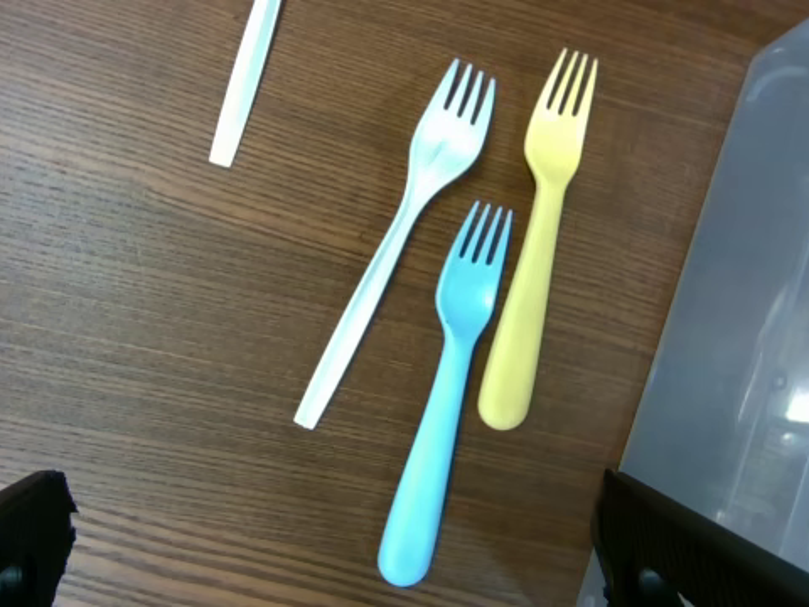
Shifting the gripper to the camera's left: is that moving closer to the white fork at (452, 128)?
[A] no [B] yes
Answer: A
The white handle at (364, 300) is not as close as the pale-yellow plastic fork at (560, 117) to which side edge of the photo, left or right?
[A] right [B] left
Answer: A
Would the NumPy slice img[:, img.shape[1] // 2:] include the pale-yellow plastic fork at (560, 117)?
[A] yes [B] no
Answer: A
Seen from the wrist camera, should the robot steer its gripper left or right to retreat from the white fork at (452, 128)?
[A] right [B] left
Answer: B
